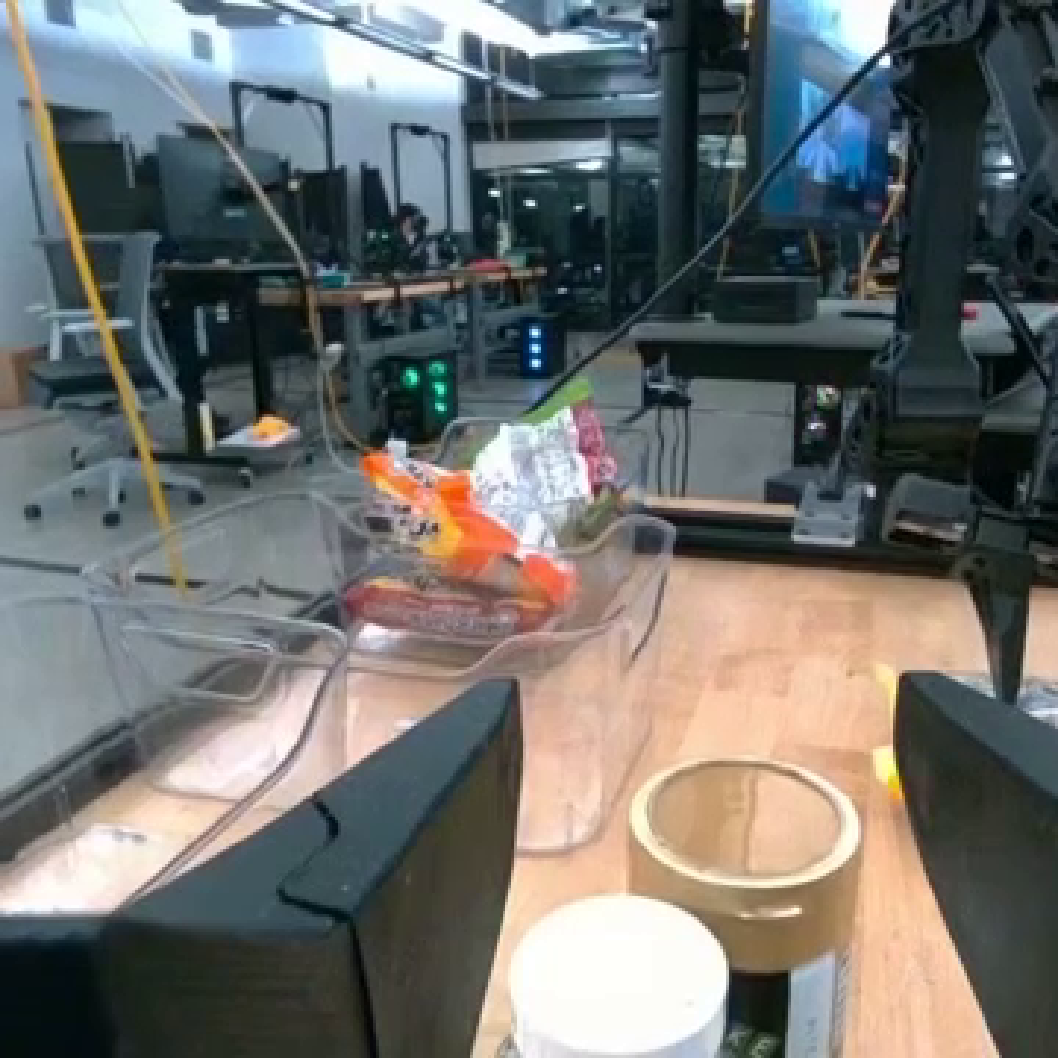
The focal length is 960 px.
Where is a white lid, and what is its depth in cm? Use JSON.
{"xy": [621, 968], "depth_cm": 19.1}
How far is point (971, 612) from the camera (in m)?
0.66
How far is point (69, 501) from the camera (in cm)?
402.5
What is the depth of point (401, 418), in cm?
494.4
